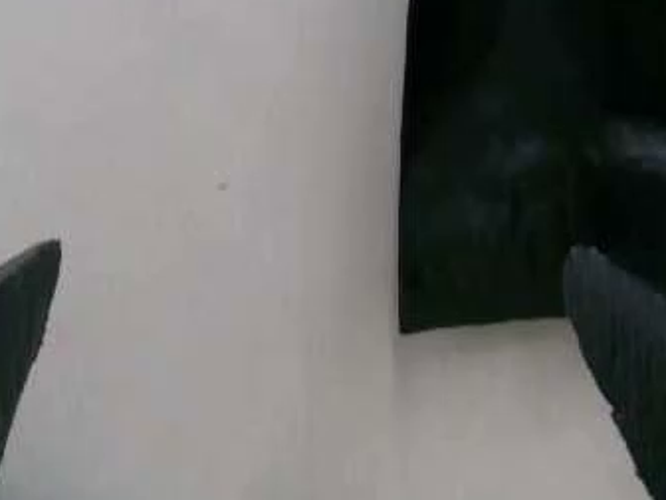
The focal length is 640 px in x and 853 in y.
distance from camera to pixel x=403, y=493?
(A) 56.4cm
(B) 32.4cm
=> (A)
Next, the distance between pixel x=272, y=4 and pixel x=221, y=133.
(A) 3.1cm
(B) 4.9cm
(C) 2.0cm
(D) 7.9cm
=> (D)
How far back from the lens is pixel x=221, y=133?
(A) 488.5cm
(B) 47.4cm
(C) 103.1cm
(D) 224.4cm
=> (B)
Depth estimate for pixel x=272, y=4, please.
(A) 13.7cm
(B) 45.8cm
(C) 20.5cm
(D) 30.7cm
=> (B)
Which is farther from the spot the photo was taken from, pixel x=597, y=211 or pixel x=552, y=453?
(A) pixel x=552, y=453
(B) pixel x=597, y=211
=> (A)
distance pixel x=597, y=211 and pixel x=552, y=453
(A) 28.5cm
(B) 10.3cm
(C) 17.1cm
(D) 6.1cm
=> (C)
